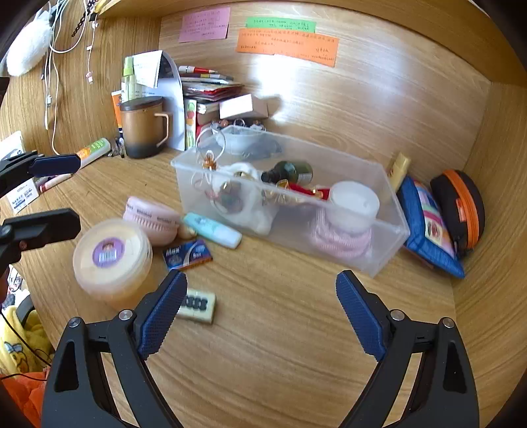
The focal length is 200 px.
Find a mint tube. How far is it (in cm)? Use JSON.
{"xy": [213, 229], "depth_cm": 21.4}
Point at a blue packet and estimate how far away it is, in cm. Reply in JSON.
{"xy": [187, 255], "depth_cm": 19.3}
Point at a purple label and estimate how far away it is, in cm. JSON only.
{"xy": [110, 260], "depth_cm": 11.7}
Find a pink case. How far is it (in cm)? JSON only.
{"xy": [152, 219], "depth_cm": 16.5}
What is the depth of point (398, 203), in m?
0.187
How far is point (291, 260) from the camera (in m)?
0.213
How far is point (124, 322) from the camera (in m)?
0.067
